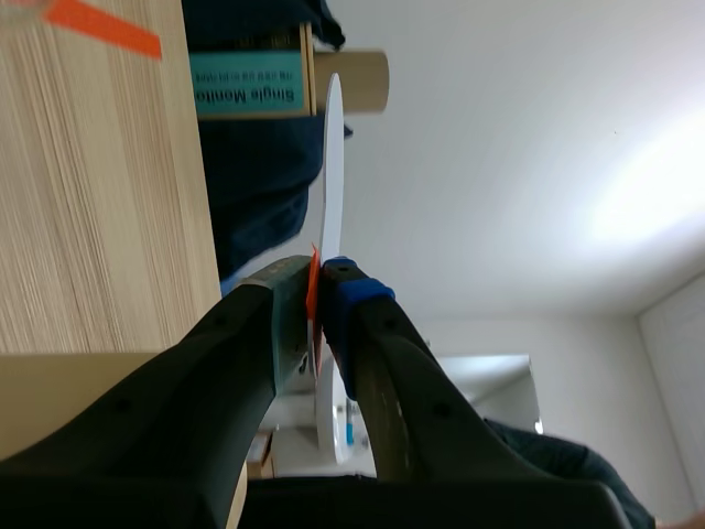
From the camera's point of view, is the spot at pixel column 420, row 233 or the spot at pixel column 115, row 299 farther away? spot at pixel column 420, row 233
how far away is the spot at pixel column 420, row 233 from the spot at pixel column 380, row 176
Give it in feet. 1.3
Which is closest to the camera between the spot at pixel column 154, row 297 and the spot at pixel column 446, row 280? spot at pixel column 154, row 297
quick check: the spot at pixel column 523, row 125 or the spot at pixel column 134, row 420 closer to cam? spot at pixel column 134, row 420
